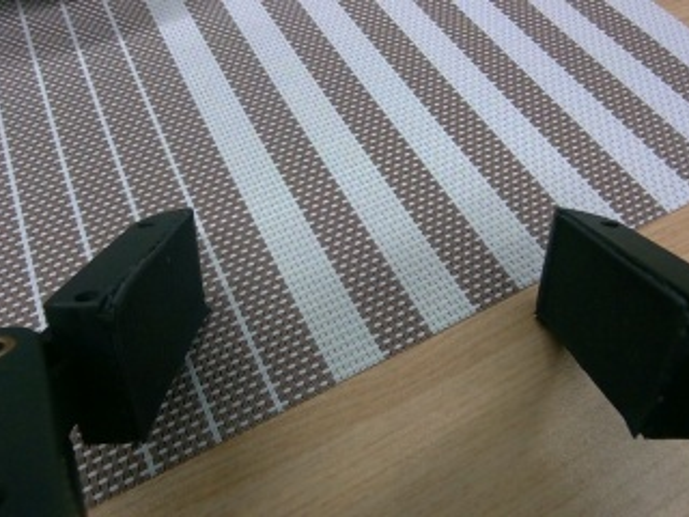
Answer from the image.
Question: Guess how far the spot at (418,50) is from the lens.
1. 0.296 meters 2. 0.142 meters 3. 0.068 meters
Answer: 2

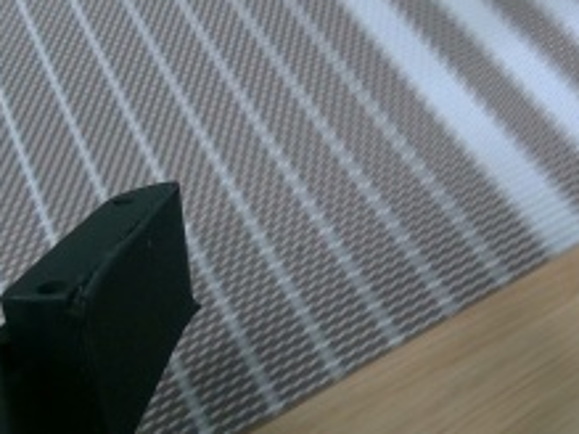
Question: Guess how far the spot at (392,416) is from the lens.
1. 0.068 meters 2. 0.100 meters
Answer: 2

